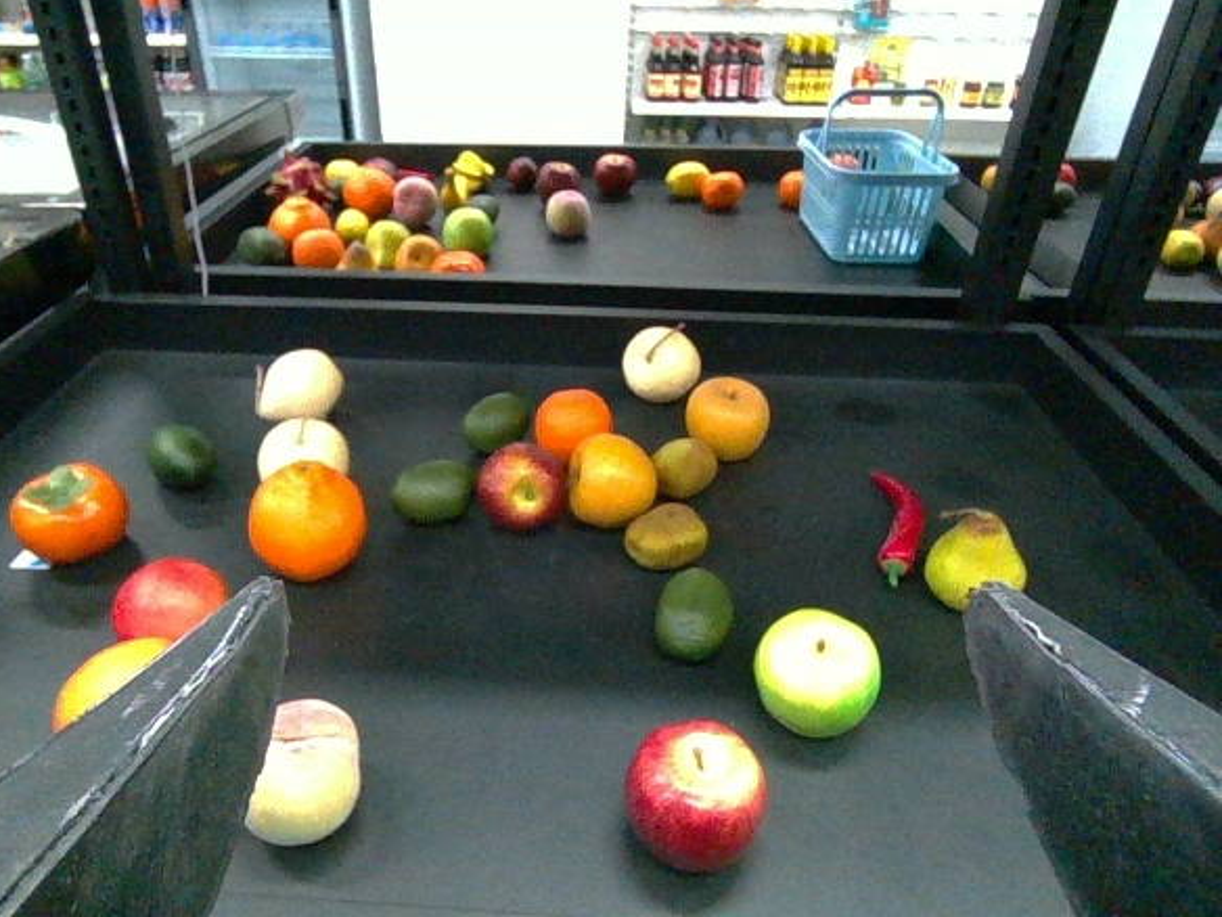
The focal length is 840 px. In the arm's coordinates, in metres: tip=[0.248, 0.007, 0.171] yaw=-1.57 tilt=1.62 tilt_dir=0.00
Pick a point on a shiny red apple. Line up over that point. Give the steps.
Shiny red apple: pixel (693, 790)
Spot straight below the gripper: below the image
Gap right in the image ≈ 0.067 m
Gap up in the image ≈ 0.248 m
Image right, in the arm's axes = (cos(yaw), sin(yaw)) = (cos(-1.57), sin(-1.57)) = (0.001, -1.000)
Image up, in the arm's axes = (-sin(yaw), cos(yaw)) = (1.000, 0.001)
Move = gap right × image right + gap up × image up = 0.067 × (0.001, -1.000) + 0.248 × (1.000, 0.001) = (0.248, -0.067) m
New position = tip + move = (0.248, 0.007) + (0.248, -0.067) = (0.496, -0.060) m
Length of the move = √(0.248² + (-0.067)²) = 0.257 m
Already lined up (within 0.02 m)? 0.257 ≥ 0.02, so no
